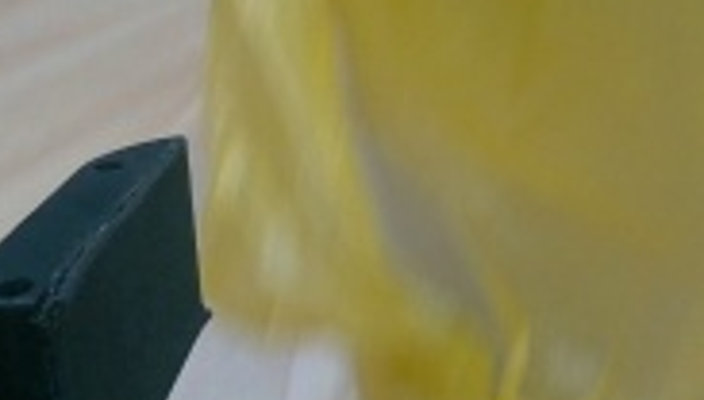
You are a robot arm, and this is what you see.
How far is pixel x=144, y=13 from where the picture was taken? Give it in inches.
about 13.5 inches
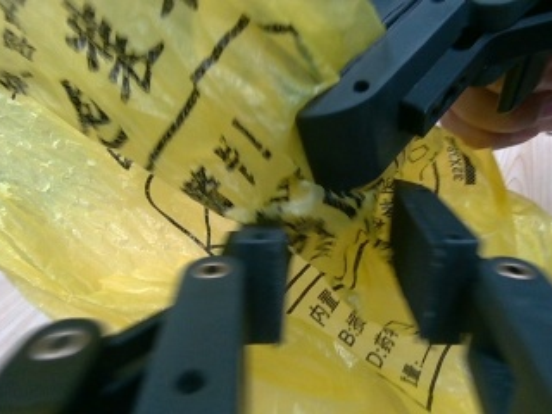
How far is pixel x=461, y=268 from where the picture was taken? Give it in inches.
about 2.9 inches
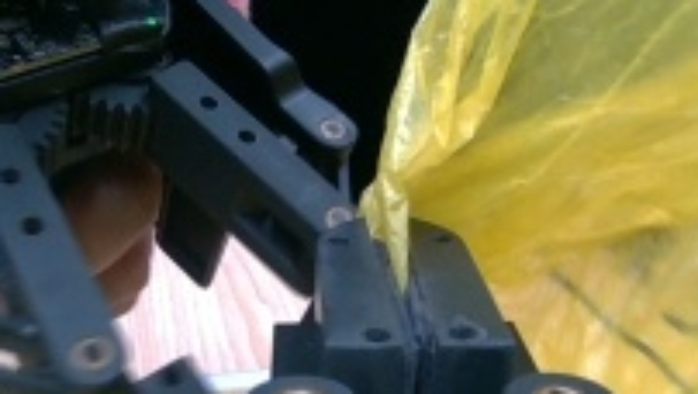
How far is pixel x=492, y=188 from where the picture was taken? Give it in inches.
about 4.7 inches
